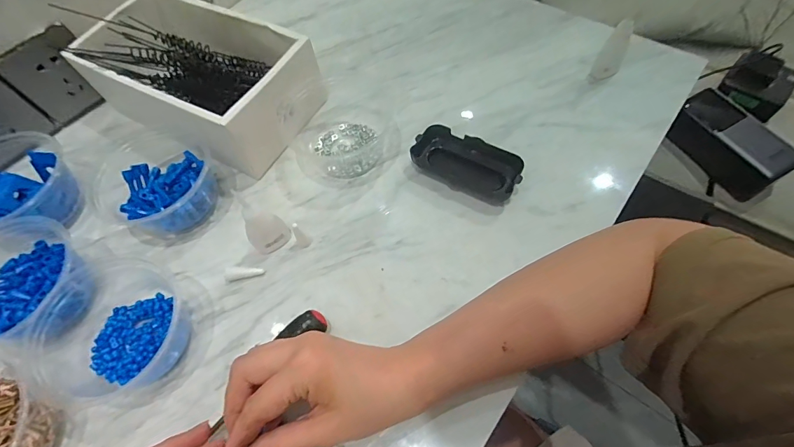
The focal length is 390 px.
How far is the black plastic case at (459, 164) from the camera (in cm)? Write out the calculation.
Endpoints: (416, 137), (519, 183)
Actual size: about 11.7 cm
Size in the image = sqrt((519 - 416)^2 + (183 - 137)^2) = 113 px
Distance from the camera = focal length * actual size / size in the image = 390 * 11.7 / 113 = 40.4 cm
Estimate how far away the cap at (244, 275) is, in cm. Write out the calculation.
Endpoints: (224, 277), (264, 269)
Actual size: about 3.9 cm
Size in the image = sqrt((264 - 224)^2 + (277 - 269)^2) = 41 px
Distance from the camera = focal length * actual size / size in the image = 390 * 3.9 / 41 = 37.1 cm
